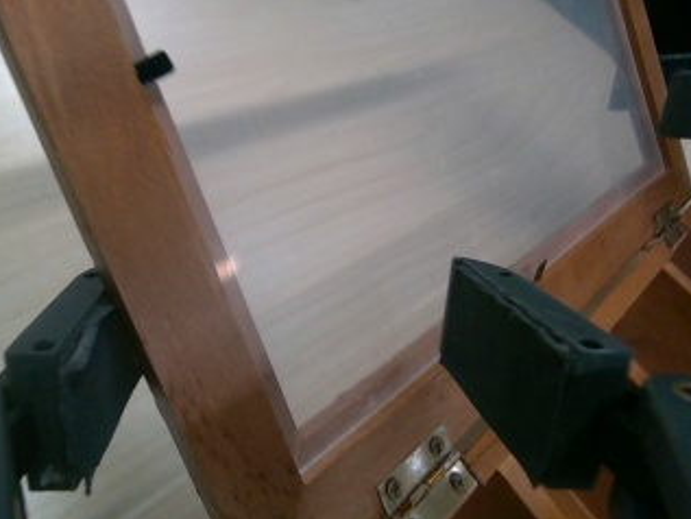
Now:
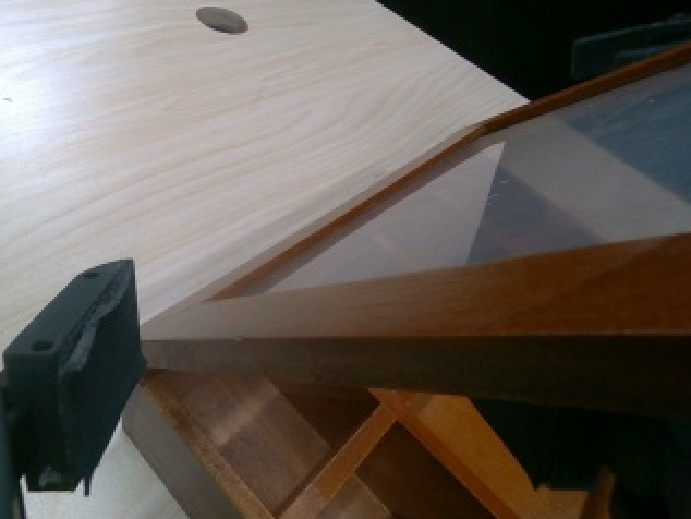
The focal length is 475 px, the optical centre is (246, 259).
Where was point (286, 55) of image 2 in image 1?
[413, 34]
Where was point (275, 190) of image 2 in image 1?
[414, 229]
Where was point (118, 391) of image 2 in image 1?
on the gripper
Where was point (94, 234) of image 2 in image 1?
hidden
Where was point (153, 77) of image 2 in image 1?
[255, 47]
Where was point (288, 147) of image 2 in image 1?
[425, 164]
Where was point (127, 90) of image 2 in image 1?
[223, 62]
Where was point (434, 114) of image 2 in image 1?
[589, 132]
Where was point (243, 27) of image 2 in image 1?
out of view
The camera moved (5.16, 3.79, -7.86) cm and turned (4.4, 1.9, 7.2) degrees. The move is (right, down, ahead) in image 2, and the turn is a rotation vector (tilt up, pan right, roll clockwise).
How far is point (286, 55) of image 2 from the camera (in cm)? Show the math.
Same point in image 1: (413, 34)
Lens distortion: small
Without the rotation = (413, 34) rotated by (-4.4, -1.9, -7.2) degrees = (364, 62)
Disparity in x = 364 - 286 = 78 px
Pixels from centre = 364 - 246 = 118 px
Depth = (focal length × move right - pixels from centre × move ahead) / disparity = (475 × 5.16 - 118 × (-7.86)) / 78 = (2451 - (-927.48)) / 78 = 3378.48 / 78 = 43.3 cm
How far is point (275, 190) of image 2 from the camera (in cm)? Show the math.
Same point in image 1: (414, 229)
Lens distortion: small
Without the rotation = (414, 229) rotated by (-4.4, -1.9, -7.2) degrees = (393, 246)
Disparity in x = 393 - 275 = 118 px
Pixels from centre = 393 - 246 = 147 px
Depth = (focal length × move right - pixels from centre × move ahead) / disparity = (475 × 5.16 - 147 × (-7.86)) / 118 = (2451 - (-1155.42)) / 118 = 3606.42 / 118 = 30.6 cm
